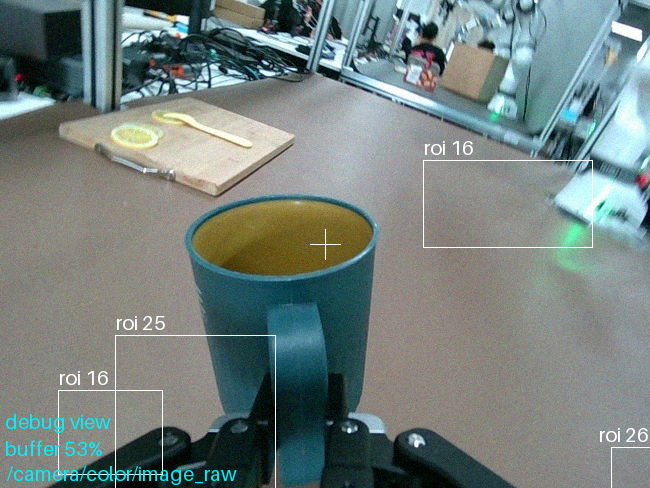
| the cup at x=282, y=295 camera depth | 14.0 centimetres |
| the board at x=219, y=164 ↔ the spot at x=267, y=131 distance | 21.7 centimetres |
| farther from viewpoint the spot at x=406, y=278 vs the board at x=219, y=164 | The board at x=219, y=164 |
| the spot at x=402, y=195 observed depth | 74.0 centimetres |
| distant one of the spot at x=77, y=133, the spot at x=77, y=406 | The spot at x=77, y=133 |
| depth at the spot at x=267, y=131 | 76.3 centimetres |
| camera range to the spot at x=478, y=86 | 271.1 centimetres |
